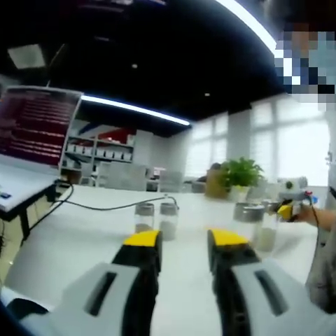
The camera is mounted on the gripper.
In this picture, how far from the camera is the plant located at (240, 175)?
1) 3.36 m
2) 2.28 m
3) 1.05 m
4) 1.55 m
3)
The spot at pixel (274, 80) and the spot at pixel (231, 147): which is further from the camera?
1) the spot at pixel (274, 80)
2) the spot at pixel (231, 147)
2)
From the camera's point of view, is the spot at pixel (82, 180) or the spot at pixel (294, 157) farther away?
1) the spot at pixel (82, 180)
2) the spot at pixel (294, 157)
1)
I'm trying to figure out if the spot at pixel (272, 117) or the spot at pixel (223, 116) is closer to the camera. Which?
1) the spot at pixel (272, 117)
2) the spot at pixel (223, 116)
1)
Can you tell how far the spot at pixel (142, 111) is from the camera?
1) 3.83 m
2) 0.43 m
3) 1.85 m
4) 0.89 m
1)
Measure how far the plant located at (240, 175) and the spot at pixel (294, 157) are from each other.
1) 1.78 m
2) 1.04 m
1)
